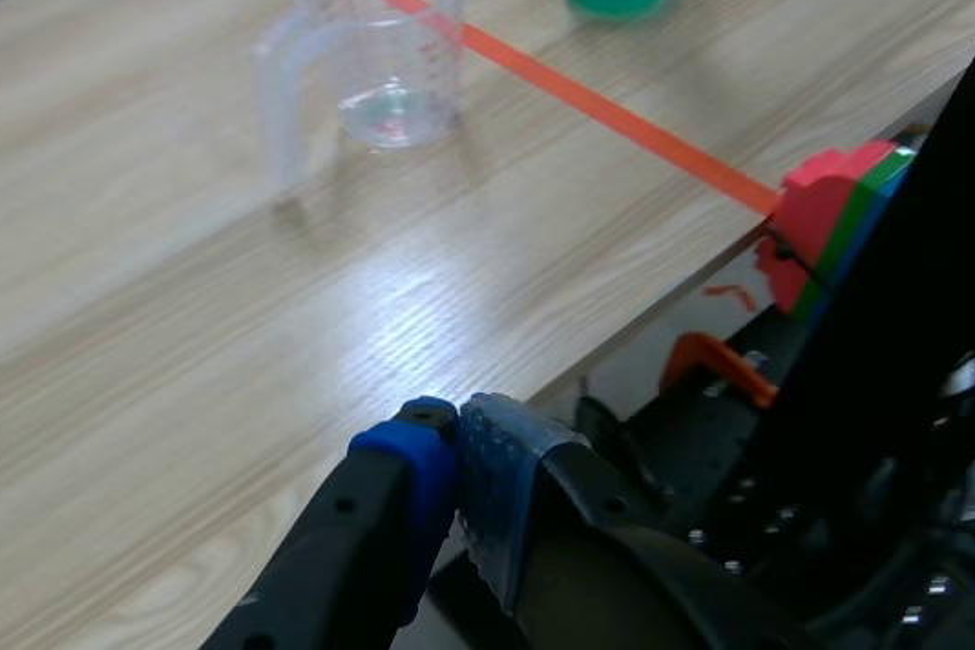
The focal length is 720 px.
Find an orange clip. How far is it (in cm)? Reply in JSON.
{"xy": [694, 349], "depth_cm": 58.6}
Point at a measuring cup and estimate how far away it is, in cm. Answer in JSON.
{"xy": [406, 99], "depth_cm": 40.2}
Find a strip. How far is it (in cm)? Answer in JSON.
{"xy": [698, 163], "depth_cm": 39.9}
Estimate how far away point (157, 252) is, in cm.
40.2
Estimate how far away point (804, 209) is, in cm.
34.6
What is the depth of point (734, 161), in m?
0.397
